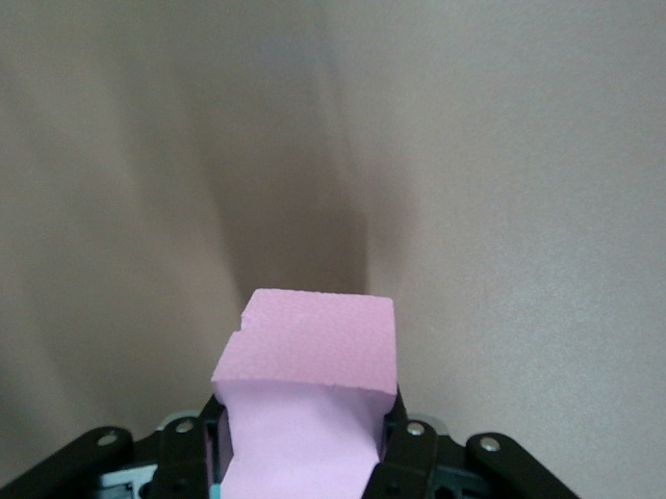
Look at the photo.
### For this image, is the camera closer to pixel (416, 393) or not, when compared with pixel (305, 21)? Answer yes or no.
no

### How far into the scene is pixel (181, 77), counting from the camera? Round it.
20 centimeters

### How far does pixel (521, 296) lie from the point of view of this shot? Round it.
20 centimeters

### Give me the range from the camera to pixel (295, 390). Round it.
13 centimeters

